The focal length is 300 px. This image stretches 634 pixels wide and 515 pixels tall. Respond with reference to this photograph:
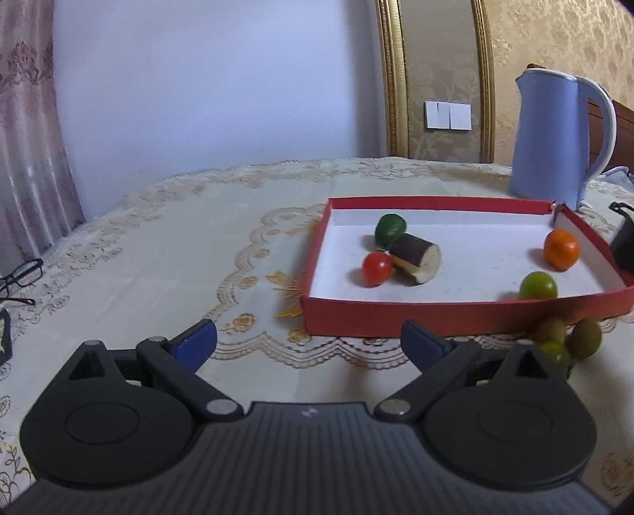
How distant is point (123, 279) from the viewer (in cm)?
29.5

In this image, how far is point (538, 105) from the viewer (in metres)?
0.328

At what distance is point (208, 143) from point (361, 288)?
881 millimetres

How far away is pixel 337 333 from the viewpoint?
198 mm

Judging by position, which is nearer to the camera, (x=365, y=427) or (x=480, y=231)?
(x=365, y=427)

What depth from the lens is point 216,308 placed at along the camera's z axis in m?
0.240

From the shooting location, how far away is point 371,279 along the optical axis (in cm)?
24.1

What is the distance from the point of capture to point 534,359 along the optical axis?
70 mm

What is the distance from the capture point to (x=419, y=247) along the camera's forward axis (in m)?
0.229

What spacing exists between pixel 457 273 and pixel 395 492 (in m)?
0.244

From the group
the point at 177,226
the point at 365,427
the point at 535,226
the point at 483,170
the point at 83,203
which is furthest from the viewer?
the point at 83,203

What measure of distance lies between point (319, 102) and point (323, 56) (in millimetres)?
162

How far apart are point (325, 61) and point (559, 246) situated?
883 mm

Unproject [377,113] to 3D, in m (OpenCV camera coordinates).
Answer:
(0.230, -0.463, 0.909)

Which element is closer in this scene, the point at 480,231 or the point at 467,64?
the point at 480,231

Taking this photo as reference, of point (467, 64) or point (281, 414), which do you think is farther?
point (467, 64)

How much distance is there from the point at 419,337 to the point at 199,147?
1.003m

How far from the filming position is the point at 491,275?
23.8 cm

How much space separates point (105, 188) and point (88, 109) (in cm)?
33.8

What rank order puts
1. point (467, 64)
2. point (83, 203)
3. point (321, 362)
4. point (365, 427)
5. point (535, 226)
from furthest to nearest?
point (83, 203), point (467, 64), point (535, 226), point (321, 362), point (365, 427)

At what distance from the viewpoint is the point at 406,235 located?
0.249 metres

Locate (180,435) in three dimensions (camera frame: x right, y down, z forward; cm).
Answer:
(-2.7, 3.9, 4.9)

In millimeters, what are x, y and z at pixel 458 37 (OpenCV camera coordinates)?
(497, -706, 697)
